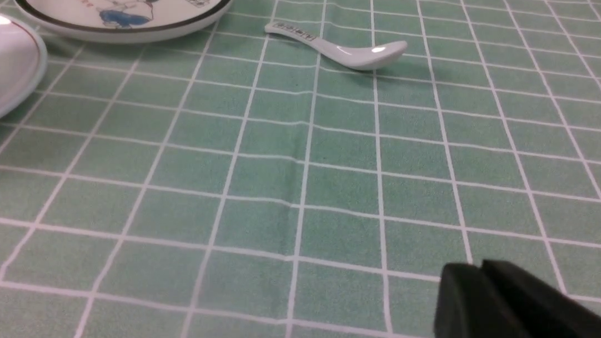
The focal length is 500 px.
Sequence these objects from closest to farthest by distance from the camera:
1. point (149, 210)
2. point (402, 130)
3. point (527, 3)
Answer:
1. point (149, 210)
2. point (402, 130)
3. point (527, 3)

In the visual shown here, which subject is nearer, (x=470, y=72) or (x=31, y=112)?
(x=31, y=112)

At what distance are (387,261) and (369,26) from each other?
0.28 meters

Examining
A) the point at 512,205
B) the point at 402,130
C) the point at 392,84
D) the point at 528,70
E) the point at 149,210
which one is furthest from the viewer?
the point at 528,70

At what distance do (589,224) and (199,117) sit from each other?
0.859ft

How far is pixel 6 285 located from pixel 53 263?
0.02 metres

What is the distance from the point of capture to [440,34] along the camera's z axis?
1.577 feet

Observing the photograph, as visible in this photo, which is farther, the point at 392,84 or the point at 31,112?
the point at 392,84

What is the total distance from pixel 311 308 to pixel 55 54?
29.5 centimetres

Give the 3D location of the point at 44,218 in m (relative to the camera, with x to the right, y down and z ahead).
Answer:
(-0.141, 0.027, 0.278)

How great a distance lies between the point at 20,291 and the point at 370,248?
0.591ft

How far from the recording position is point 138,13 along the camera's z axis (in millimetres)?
444

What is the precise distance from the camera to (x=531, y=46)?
478 mm

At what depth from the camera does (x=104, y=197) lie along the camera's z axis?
0.29m

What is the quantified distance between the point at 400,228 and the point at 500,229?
61 millimetres

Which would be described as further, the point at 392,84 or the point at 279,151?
the point at 392,84

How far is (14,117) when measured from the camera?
337 mm

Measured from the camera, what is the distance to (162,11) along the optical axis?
1.474 feet

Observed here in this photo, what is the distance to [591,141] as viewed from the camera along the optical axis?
1.238ft

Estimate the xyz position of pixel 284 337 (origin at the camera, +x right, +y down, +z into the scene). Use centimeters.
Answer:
(-0.8, 8.0, 23.9)

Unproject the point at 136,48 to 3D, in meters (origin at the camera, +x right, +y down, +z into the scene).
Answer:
(-0.135, -0.100, 0.415)

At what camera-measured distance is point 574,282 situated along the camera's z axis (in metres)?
0.28

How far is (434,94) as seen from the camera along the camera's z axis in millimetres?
406
